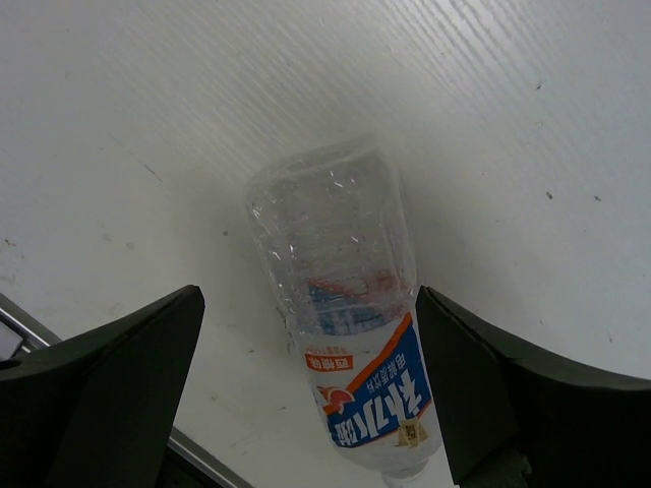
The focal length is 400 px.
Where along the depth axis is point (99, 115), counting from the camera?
roughly 21.1 cm
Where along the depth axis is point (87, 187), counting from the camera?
roughly 23.0 cm
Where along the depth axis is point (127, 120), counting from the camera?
roughly 20.9 cm
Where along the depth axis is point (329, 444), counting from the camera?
roughly 28.6 cm
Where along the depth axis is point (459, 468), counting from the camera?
roughly 10.4 cm
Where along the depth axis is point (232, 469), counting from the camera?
roughly 31.5 cm
